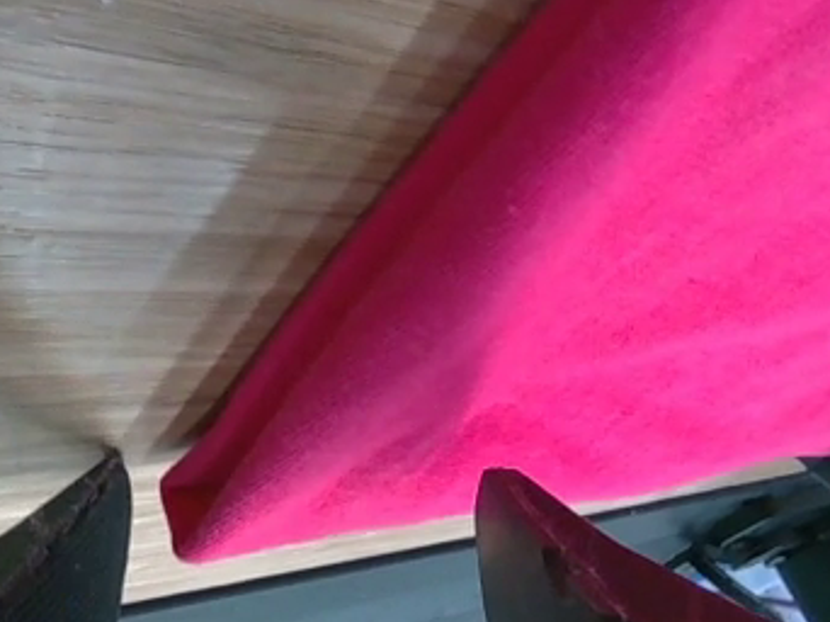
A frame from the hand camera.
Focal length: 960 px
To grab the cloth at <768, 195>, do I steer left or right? Right.
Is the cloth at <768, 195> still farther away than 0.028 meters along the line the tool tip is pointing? No.
